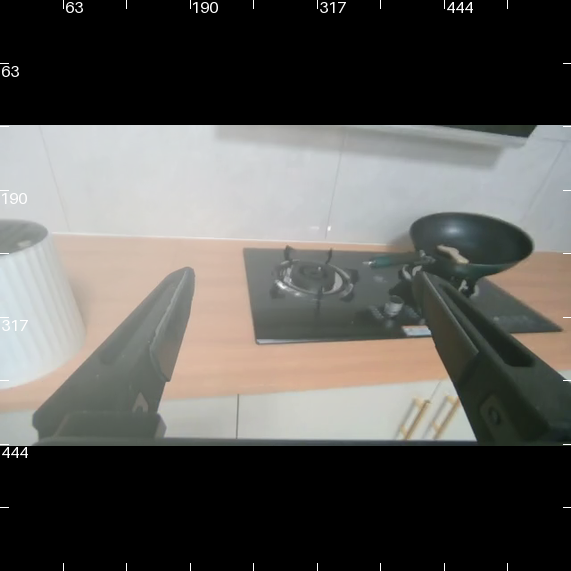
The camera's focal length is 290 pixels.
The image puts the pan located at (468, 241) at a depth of 813 mm.
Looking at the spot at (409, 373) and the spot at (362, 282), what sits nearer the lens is the spot at (409, 373).
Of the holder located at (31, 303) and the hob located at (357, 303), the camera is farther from the hob.
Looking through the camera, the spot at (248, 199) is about 916 mm away.
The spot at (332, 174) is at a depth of 916 mm.
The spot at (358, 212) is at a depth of 1009 mm.
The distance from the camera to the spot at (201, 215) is 915 mm.
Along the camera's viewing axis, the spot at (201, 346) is 532 mm out.
